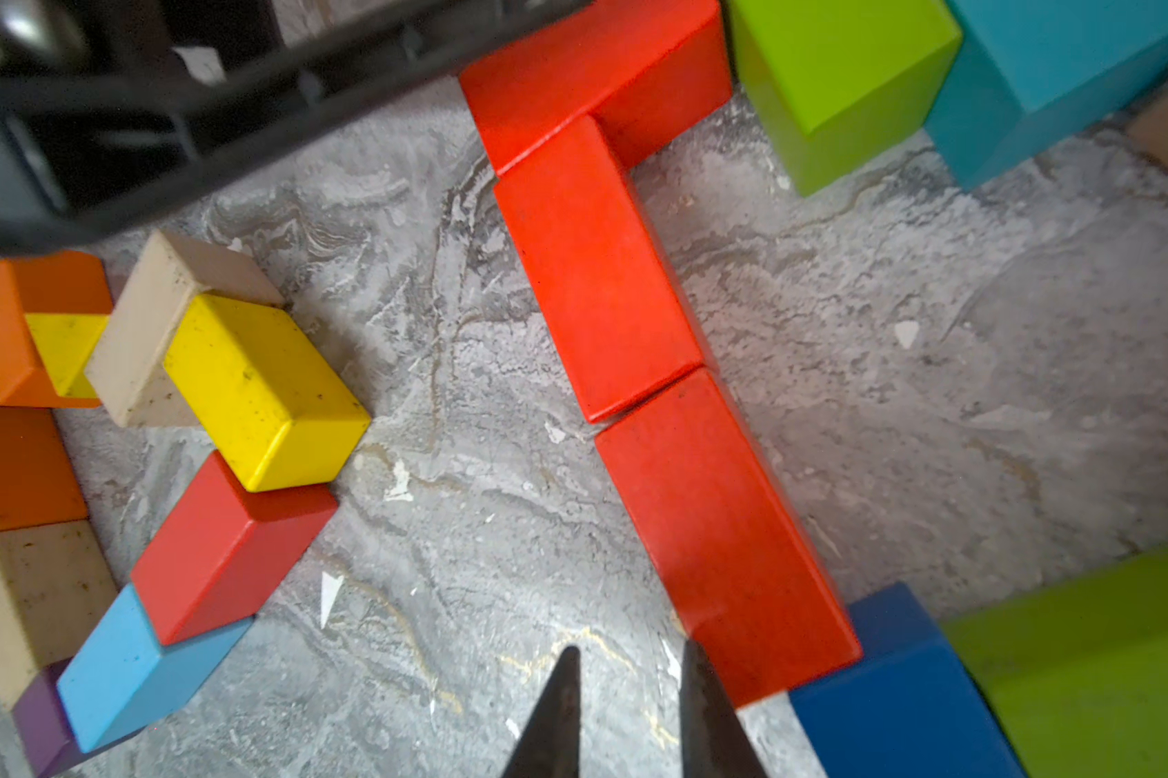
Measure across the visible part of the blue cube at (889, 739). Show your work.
Actual size ≈ 3.1 cm
Opposite edges: (827, 774), (977, 691)
Size in pixels = √((977 - 827)² + (774 - 691)²) = 171 px
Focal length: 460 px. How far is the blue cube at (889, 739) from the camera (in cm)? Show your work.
Distance from the camera = focal length · actual size / size in pixels = 460 · 3.1 / 171 = 8.3 cm
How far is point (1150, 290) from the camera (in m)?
0.095
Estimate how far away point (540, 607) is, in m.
0.138
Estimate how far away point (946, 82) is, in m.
0.093
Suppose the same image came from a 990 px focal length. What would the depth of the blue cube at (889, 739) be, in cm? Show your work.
Distance from the camera = focal length · actual size / size in pixels = 990 · 3.1 / 171 = 17.9 cm
